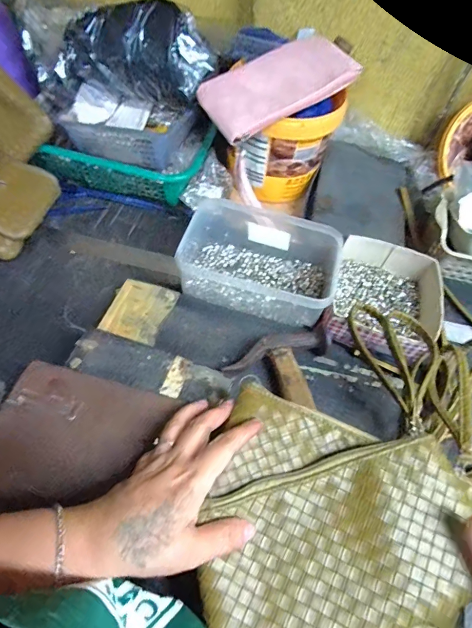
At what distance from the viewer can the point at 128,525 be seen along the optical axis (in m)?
0.241

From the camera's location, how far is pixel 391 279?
21.43 inches

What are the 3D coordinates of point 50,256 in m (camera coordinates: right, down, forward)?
(-0.257, -0.079, 0.534)

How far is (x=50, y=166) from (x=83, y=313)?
29.1cm

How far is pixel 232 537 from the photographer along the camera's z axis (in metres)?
0.260

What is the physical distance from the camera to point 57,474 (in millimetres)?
321

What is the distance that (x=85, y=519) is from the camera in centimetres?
24.8

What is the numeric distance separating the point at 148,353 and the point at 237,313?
13.6 centimetres

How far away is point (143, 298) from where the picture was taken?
48.5 cm

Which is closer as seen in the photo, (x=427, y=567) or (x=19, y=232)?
(x=427, y=567)

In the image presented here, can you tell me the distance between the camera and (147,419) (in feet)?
1.170

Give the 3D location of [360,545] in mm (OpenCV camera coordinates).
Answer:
(89, 166, 277)

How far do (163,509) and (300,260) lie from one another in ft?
1.295

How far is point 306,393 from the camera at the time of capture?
409mm

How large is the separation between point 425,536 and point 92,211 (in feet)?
1.844

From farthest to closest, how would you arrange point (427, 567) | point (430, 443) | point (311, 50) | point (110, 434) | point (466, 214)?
point (466, 214) → point (311, 50) → point (110, 434) → point (430, 443) → point (427, 567)

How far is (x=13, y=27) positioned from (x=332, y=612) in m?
0.770

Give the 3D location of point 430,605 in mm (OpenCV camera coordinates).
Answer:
(131, 197, 260)

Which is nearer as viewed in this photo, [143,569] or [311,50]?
[143,569]

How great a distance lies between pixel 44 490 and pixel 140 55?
52.4 centimetres

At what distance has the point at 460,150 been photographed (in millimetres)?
642

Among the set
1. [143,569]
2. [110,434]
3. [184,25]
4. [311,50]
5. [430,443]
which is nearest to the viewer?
[143,569]

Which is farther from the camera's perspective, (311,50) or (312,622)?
(311,50)
